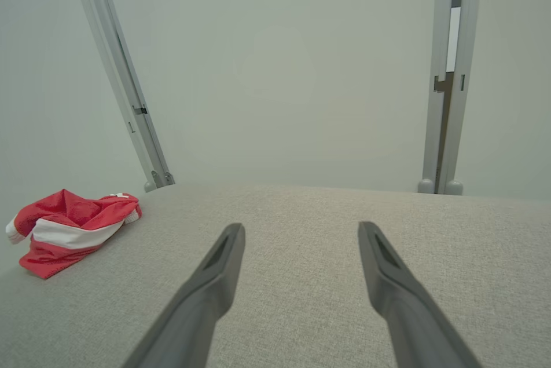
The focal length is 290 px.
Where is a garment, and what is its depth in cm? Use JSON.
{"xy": [71, 222], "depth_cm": 39.4}
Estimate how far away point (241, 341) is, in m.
0.250
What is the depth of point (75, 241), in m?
0.394
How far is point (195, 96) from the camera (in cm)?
97.3
